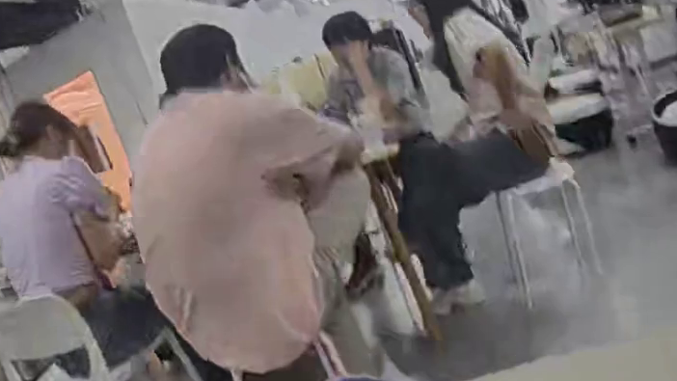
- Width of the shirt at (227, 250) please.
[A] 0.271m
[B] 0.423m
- B
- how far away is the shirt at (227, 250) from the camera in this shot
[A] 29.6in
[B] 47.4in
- B
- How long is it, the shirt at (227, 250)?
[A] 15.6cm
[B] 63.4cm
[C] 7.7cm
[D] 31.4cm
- B
